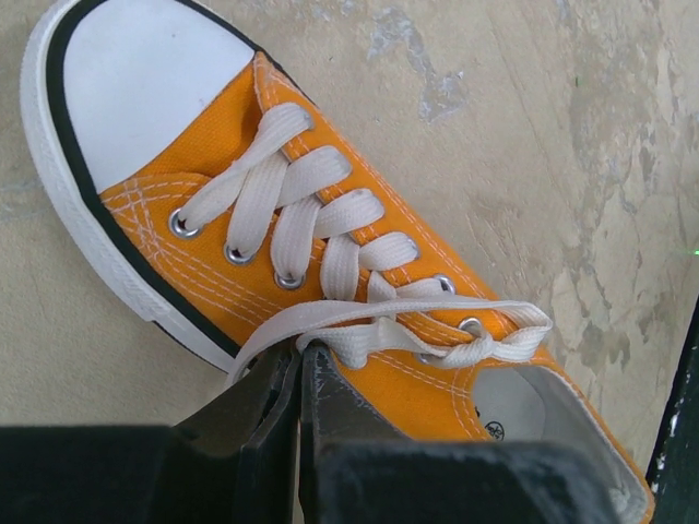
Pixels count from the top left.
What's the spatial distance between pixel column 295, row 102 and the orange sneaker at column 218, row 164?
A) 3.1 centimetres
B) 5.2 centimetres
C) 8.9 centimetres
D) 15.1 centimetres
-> A)
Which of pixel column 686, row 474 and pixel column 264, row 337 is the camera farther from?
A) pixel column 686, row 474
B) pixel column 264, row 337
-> A)
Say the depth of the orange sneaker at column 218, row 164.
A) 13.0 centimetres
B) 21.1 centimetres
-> A)
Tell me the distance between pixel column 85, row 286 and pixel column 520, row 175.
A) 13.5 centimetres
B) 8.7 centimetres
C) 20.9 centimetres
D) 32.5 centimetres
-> C)
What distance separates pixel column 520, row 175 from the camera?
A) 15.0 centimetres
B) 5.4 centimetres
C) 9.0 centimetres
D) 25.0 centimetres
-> D)
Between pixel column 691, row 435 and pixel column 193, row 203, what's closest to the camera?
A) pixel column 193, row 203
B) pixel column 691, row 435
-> A)
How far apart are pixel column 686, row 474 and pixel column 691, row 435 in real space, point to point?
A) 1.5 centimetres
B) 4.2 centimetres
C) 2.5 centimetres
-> C)
